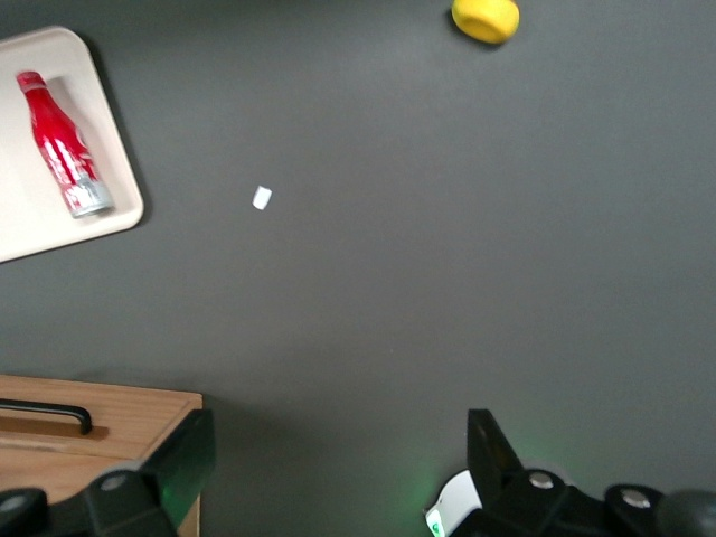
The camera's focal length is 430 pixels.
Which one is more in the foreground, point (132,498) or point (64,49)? point (132,498)
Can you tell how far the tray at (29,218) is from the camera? I'd say 61.3 centimeters.
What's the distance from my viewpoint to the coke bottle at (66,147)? 56.0 centimeters from the camera.
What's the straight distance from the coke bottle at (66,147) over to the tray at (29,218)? approx 13.6 centimeters
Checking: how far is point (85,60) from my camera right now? About 57.0 centimeters.
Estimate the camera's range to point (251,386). 66.3 centimeters, roughly.
